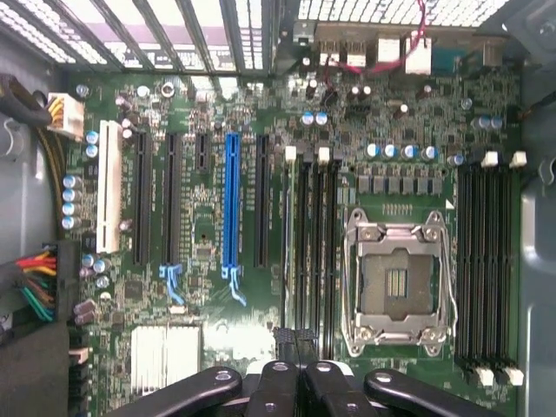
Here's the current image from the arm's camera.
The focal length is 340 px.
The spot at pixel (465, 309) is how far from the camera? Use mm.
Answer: 238
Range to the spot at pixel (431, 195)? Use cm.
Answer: 24.2
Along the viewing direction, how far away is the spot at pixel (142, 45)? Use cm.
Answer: 20.1
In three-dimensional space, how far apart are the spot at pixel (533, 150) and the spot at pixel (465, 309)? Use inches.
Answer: 4.8
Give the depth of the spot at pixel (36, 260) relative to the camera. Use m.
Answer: 0.197
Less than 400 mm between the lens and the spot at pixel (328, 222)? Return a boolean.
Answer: True
